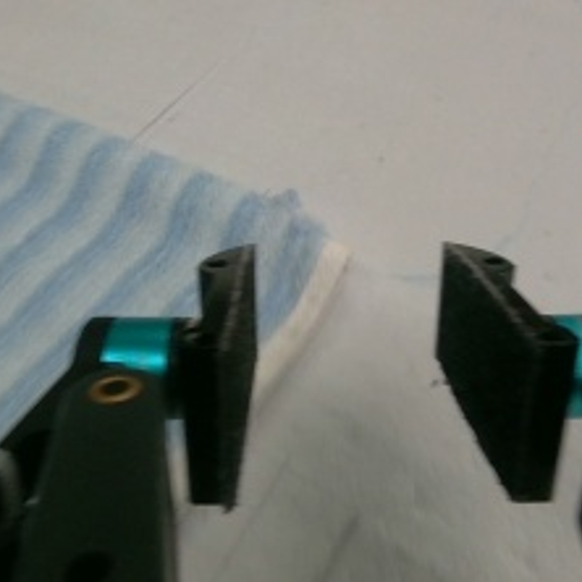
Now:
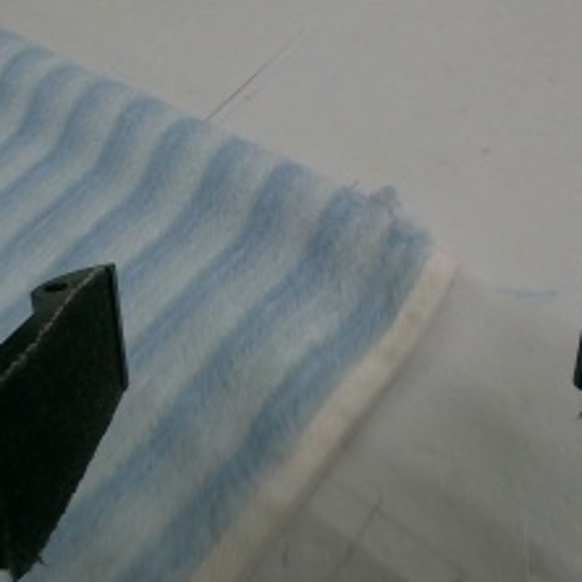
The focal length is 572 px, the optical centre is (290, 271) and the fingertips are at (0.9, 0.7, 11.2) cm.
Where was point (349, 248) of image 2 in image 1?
[256, 243]
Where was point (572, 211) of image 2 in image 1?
[452, 206]
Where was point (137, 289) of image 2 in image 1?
[67, 290]
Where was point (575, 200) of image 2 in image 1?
[454, 197]
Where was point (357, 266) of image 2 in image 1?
[264, 259]
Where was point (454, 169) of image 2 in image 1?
[352, 174]
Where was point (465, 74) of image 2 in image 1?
[364, 94]
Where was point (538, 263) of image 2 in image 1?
[422, 252]
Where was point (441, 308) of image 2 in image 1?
[338, 291]
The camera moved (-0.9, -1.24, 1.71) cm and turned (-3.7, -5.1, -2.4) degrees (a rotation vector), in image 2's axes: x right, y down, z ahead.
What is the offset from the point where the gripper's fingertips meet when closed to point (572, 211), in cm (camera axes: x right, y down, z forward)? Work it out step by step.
Same point in image 1: (452, 206)
Lens distortion: small
With the camera's turn undone = (452, 206) rotated by (3.7, 5.1, 2.4) degrees = (514, 174)
Shift in x = 514 - 572 = -58 px
Pixels from centre = 514 - 290 = 224 px
Depth = (focal length * move right - pixels from centre * move ahead) / shift = (572 * (-0.9) - 224 * 1.71) / (-58) = (-514.8 - 383.04) / (-58) = -897.84 / (-58) = 15.5 cm
Right of the camera = (x - centre x) * depth / focal length = (572 - 290) * 15.5 / 572 = 7.6 cm
Down from the camera = (y - centre y) * depth / focal length = (211 - 271) * 15.5 / 572 = -1.6 cm
Offset = (right, down, depth) - fingertips = (7.6, -1.6, 15.5) - (0.9, 0.7, 11.2) = (6.7, -2.3, 4.3) cm
Would the fingertips close on that exact spot? no
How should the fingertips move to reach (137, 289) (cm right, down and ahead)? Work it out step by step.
Same point in image 1: (67, 290)
Lens distortion: small
With the camera's turn undone = (67, 290) rotated by (3.7, 5.1, 2.4) degrees = (124, 245)
Shift in y = 245 - 289 = -44 px
Pixels from centre = 245 - 271 = -26 px
Depth = (focal length * move down - pixels from centre * move ahead) / shift = (572 * (-1.24) - (-26) * 1.71) / (-44) = (-709.28 - (-44.46)) / (-44) = -664.82 / (-44) = 15.1 cm
Right of the camera = (x - centre x) * depth / focal length = (137 - 290) * 15.1 / 572 = -4.0 cm
Down from the camera = (y - centre y) * depth / focal length = (289 - 271) * 15.1 / 572 = 0.5 cm
Offset = (right, down, depth) - fingertips = (-4.0, 0.5, 15.1) - (0.9, 0.7, 11.2) = (-4.9, -0.2, 3.9) cm
Would the fingertips close on that exact spot? no
